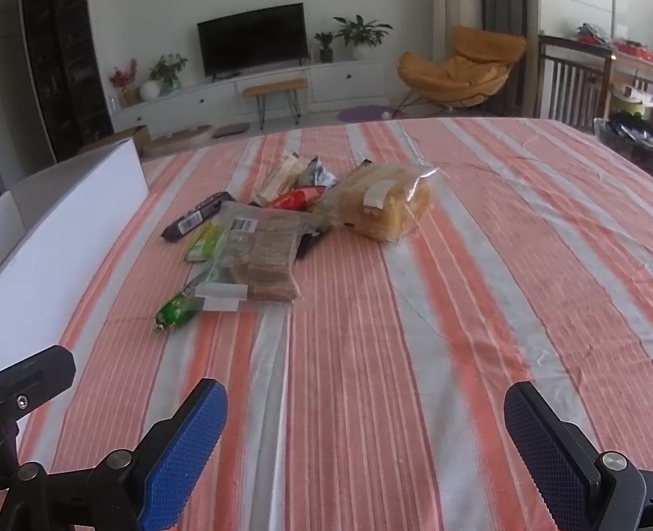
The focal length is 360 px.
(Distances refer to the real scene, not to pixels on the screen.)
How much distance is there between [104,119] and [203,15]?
1231 millimetres

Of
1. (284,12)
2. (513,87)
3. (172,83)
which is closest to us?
(513,87)

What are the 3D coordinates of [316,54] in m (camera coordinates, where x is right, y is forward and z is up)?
(-0.118, 2.597, 1.703)

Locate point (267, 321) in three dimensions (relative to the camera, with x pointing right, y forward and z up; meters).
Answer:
(-0.047, 0.281, -0.043)

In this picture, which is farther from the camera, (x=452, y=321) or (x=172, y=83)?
(x=172, y=83)

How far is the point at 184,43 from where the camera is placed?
7.980 feet

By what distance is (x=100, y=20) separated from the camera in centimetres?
209.7

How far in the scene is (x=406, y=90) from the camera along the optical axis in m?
2.66

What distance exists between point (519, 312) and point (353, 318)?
5.13 inches

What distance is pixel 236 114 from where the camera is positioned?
2686 mm

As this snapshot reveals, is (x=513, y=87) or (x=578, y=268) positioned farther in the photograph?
(x=513, y=87)

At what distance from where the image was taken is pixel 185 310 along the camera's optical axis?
11.09 inches

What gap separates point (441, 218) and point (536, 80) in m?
2.37

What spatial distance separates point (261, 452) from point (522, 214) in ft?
1.15

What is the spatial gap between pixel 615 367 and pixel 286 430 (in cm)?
23.4

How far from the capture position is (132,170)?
0.48 meters

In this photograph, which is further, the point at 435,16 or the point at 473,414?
the point at 435,16

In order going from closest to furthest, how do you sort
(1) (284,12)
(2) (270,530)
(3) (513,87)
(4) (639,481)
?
(4) (639,481)
(2) (270,530)
(3) (513,87)
(1) (284,12)

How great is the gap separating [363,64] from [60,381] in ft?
9.61

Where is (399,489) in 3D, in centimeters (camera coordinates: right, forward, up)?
(3.7, 16.5, -11.9)

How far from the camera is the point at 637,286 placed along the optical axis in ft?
0.81

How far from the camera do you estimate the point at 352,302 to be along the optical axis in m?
0.29

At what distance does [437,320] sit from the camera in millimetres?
260
